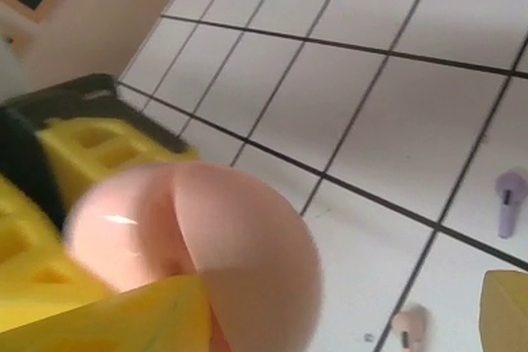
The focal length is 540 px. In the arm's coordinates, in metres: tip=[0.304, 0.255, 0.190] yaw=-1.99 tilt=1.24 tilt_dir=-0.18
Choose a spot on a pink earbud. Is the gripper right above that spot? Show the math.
Pink earbud: pixel (409, 340)
Going straight down, the gripper lands: below the picture
Offset right in the picture ≈ -0.080 m
Offset up in the picture ≈ 0.047 m
Picture right, in the arm's axes = (cos(yaw), sin(yaw)) = (cos(-1.99), sin(-1.99)) = (-0.407, -0.913)
Picture up, in the arm's axes = (-sin(yaw), cos(yaw)) = (0.913, -0.407)
Move = offset right × picture right + offset up × picture up = -0.080 × (-0.407, -0.913) + 0.047 × (0.913, -0.407) = (0.075, 0.054) m
Goal = tip + move = (0.304, 0.255) + (0.075, 0.054) = (0.379, 0.309) m
Distance to move = √(0.075² + 0.054²) = 0.092 m
Lined up (within 0.02 m)? 0.092 ≥ 0.02, so no
